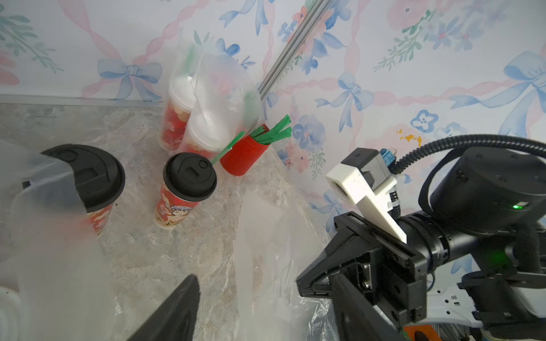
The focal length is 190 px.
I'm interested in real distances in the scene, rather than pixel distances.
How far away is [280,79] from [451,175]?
2.486 feet

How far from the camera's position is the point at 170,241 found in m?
0.411

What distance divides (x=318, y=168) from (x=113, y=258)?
69.2cm

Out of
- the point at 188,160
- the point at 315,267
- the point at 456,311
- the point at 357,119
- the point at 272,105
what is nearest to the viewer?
the point at 315,267

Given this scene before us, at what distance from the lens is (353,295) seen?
0.252 ft

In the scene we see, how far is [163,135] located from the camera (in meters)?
0.485

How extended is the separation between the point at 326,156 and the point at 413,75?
1.157 feet

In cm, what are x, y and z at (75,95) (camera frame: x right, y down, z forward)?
(-45.9, -17.4, 45.3)

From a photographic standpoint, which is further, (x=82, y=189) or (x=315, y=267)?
(x=82, y=189)

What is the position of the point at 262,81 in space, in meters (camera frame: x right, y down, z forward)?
(-0.027, -0.374, 0.826)

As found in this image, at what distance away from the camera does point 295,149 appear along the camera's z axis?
0.856 m

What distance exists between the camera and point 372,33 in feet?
1.960

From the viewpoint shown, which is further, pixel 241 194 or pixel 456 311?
pixel 241 194

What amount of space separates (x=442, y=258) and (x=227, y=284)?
1.297 feet

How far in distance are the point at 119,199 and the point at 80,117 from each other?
0.673ft

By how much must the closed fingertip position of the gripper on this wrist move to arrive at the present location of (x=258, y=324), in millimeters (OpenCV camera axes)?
(-23, 269, 336)

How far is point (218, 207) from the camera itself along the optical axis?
1.703 ft

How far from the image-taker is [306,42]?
0.726 metres

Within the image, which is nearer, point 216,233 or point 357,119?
point 216,233

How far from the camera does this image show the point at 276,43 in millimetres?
697

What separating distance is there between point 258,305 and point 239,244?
0.139 meters

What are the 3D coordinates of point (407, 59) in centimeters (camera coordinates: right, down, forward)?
(40.6, -31.2, 55.7)

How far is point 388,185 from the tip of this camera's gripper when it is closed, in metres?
0.135

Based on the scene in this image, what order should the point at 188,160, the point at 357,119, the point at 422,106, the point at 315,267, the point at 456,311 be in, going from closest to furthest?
the point at 315,267 < the point at 188,160 < the point at 456,311 < the point at 422,106 < the point at 357,119

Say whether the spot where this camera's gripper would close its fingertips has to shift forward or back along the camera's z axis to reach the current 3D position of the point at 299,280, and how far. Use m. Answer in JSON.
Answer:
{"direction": "forward", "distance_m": 0.098}

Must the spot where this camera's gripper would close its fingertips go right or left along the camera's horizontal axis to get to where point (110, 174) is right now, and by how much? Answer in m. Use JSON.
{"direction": "left", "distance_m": 0.201}

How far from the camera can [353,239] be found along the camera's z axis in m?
0.199
